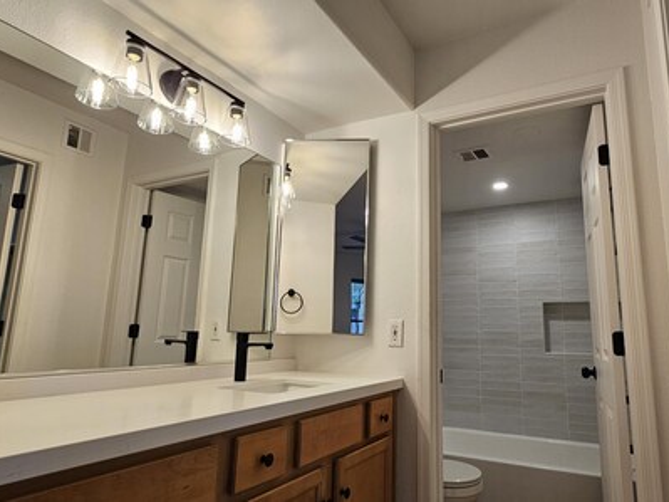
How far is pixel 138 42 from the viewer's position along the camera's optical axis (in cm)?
157

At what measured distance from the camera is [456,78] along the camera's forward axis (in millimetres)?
2071

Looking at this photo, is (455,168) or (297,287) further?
(455,168)

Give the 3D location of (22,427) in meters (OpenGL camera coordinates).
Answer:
(-0.56, -0.32, -0.88)

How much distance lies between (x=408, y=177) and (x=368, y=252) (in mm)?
396

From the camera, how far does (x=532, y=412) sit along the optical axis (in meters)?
3.64

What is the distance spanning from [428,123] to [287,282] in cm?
100

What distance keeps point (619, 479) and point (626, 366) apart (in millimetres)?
411

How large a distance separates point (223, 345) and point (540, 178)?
2.60 meters

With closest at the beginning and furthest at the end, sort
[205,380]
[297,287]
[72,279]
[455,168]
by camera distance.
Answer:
[72,279] < [205,380] < [297,287] < [455,168]

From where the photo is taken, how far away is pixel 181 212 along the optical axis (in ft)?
5.76

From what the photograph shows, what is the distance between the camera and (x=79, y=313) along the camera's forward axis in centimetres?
141

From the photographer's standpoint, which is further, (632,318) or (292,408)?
(632,318)

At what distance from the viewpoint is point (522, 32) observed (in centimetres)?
193

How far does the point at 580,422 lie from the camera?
3426 millimetres

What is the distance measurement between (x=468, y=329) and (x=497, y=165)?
1650 millimetres

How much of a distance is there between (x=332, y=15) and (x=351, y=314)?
4.04 ft

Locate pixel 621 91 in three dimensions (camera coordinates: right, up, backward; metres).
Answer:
(1.09, 0.60, -1.65)

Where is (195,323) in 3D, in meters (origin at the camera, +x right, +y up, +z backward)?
(-0.52, -0.27, -1.78)

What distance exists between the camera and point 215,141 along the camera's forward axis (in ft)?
6.20

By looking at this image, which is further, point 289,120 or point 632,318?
point 289,120

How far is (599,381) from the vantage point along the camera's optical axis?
2061 millimetres

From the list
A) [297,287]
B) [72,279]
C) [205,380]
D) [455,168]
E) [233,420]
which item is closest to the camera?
[233,420]
